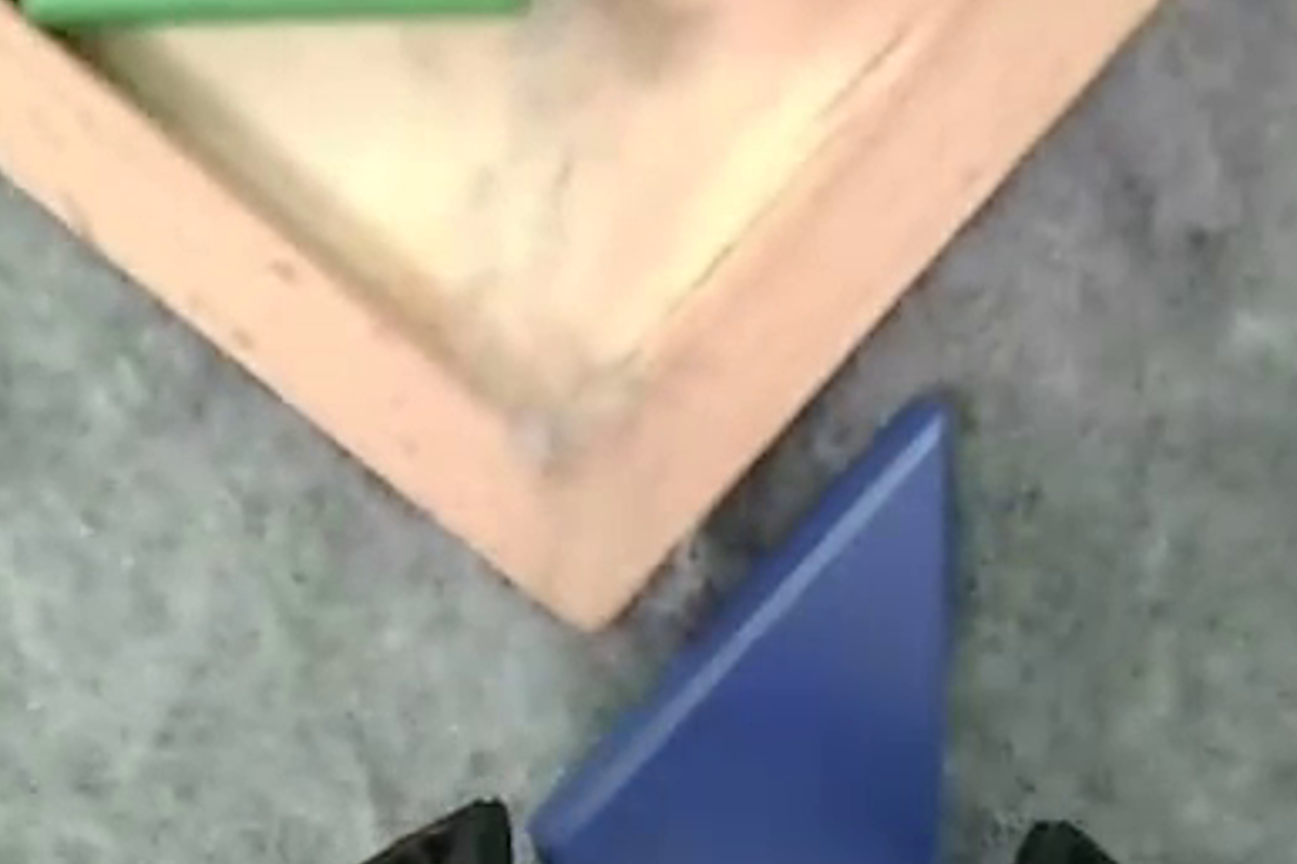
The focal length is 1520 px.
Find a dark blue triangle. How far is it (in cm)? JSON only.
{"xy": [787, 791], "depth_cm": 11.7}
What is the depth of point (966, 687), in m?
0.133
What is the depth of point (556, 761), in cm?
13.5
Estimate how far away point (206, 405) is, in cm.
12.6
